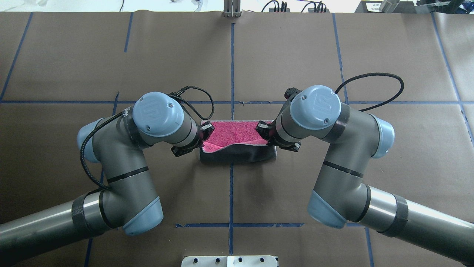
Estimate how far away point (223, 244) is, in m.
0.737
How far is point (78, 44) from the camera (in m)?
0.977
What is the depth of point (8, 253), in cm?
43.5
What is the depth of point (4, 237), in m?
0.436
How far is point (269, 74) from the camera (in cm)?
93.6
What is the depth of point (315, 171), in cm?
81.8
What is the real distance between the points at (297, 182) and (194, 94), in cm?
45.2
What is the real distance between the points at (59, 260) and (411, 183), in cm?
105.1
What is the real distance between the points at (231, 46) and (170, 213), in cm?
62.6
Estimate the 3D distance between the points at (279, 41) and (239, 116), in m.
0.348
